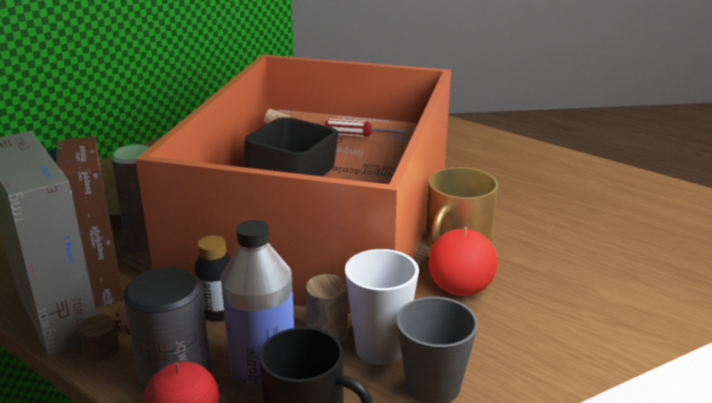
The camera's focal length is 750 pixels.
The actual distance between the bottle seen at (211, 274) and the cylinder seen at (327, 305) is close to 13.8 cm.
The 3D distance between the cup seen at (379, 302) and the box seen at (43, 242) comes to 34.0 cm.
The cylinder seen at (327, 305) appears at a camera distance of 78.3 cm.
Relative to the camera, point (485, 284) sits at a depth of 87.2 cm.
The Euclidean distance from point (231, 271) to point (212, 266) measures 12.7 cm.
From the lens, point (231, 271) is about 70.0 cm away.
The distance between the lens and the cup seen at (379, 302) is 73.9 cm.
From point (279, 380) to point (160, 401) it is 11.1 cm.
